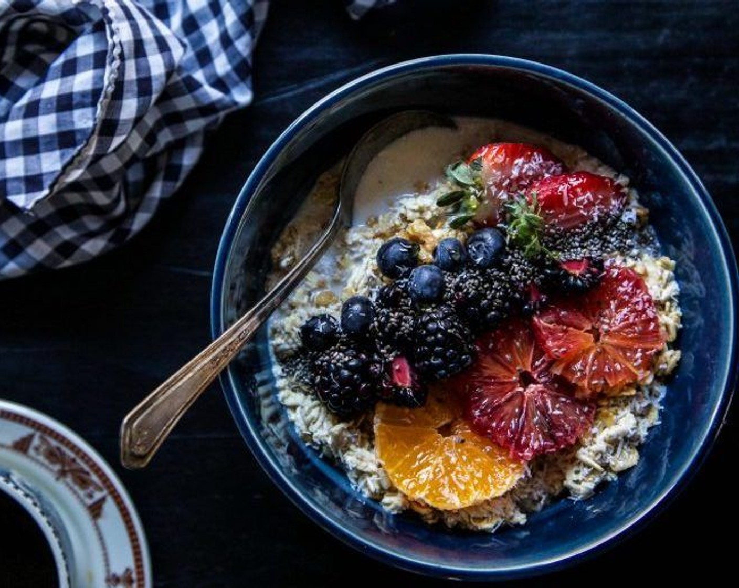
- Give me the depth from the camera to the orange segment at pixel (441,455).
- 52.4 cm
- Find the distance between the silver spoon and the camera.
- 51.5 cm
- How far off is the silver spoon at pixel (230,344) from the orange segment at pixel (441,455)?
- 8.2 cm
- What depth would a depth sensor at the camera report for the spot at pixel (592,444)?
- 52.8 cm
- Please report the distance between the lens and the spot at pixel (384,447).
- 52.4 cm
